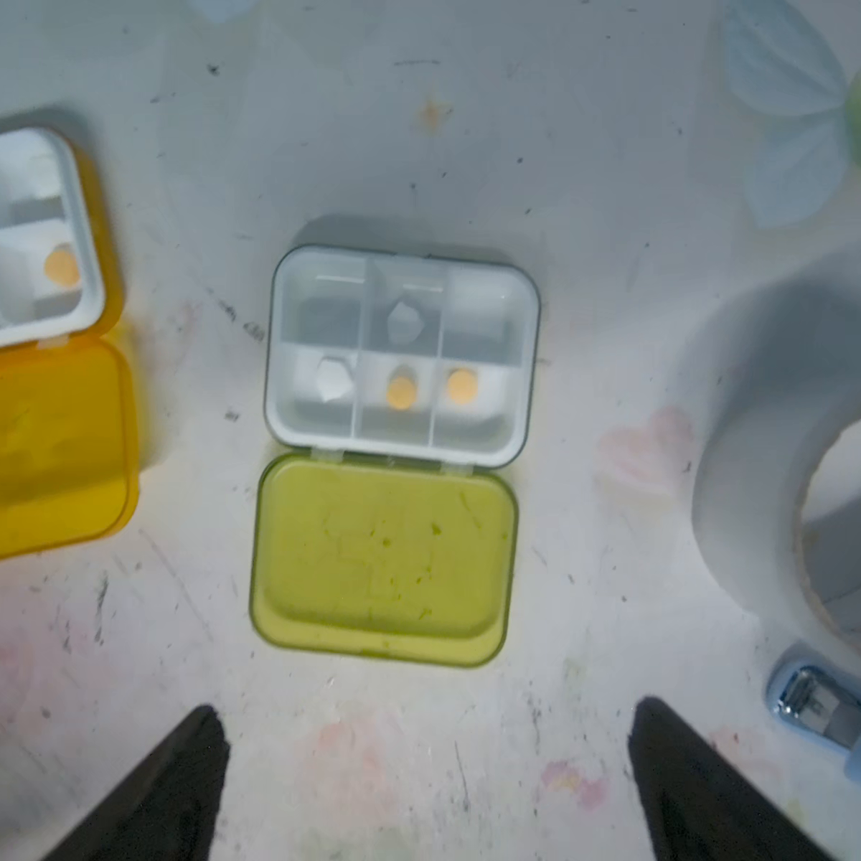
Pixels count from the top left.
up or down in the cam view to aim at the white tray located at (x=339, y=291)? To be aimed dead at the white tray located at (x=339, y=291), I should move in my camera view up.
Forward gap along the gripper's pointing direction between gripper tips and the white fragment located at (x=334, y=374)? The axial distance from the jaws to the white fragment located at (x=334, y=374) is 10.8 cm.
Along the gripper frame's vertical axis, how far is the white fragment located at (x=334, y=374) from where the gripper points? In the gripper's own frame, the white fragment located at (x=334, y=374)'s up/down displacement from the approach line is 2.9 cm up.
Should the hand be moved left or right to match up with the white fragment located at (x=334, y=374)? Aligning the TCP with the white fragment located at (x=334, y=374) requires a shift to the left.
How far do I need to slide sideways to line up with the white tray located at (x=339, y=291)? The lateral move that lines the hand up with the white tray located at (x=339, y=291) is 2.9 cm to the left.
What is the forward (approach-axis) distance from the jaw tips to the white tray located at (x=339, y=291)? In the pointing direction, the distance still to close between the jaws and the white tray located at (x=339, y=291) is 12.1 cm.
